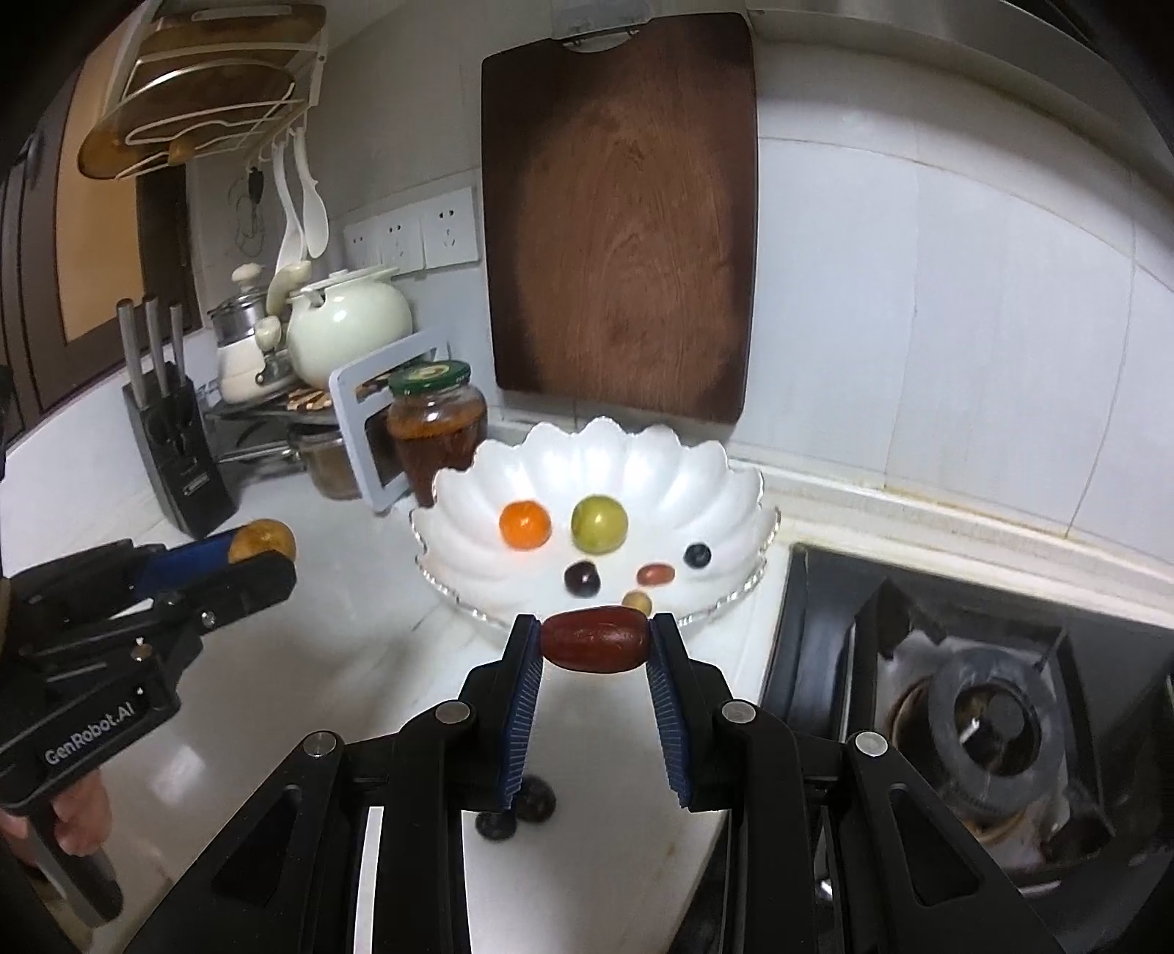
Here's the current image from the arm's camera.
Would the long dark-red date need a longer hook than the blueberry to pull it in to the camera?
=> no
If you crop this photo from the top edge downward, is the teapot the last of the two to be cut away, compared with the blueberry?
=> no
Would the teapot get closer to the centre if the camera's view shifted left?
=> yes
From the camera's view, would pushing the teapot on its left side make it slide toward the long dark-red date?
=> yes
